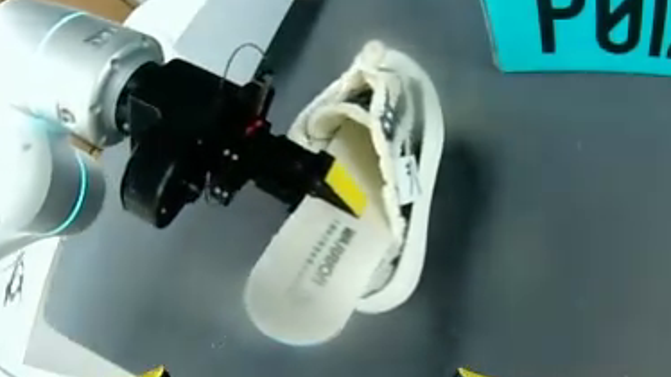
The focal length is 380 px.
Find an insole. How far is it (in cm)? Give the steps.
Pixel: (309, 277)
Edges: (289, 215), (375, 267)
Size in the image = √((375 - 289)² + (267 - 215)²) = 100 px
True size ≈ 6.8 cm
Depth = focal length · true size / size in the image = 380 · 6.8 / 100 = 25.8 cm
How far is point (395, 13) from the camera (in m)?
0.446
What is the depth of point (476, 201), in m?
0.294
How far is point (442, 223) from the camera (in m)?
0.302
